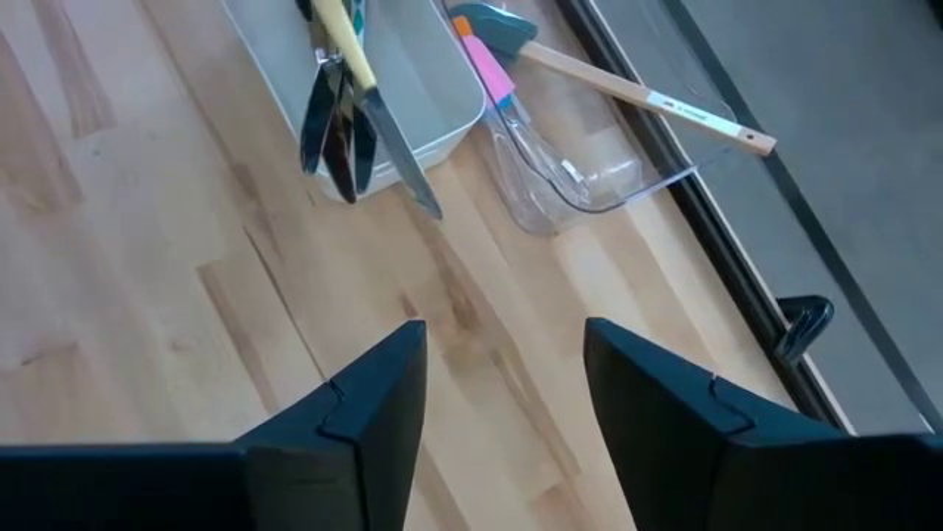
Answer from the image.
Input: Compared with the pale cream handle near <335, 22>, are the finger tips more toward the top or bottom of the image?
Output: bottom
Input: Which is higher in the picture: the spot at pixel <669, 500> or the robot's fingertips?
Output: the robot's fingertips
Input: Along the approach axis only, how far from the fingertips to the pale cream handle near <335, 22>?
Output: 0.285 metres
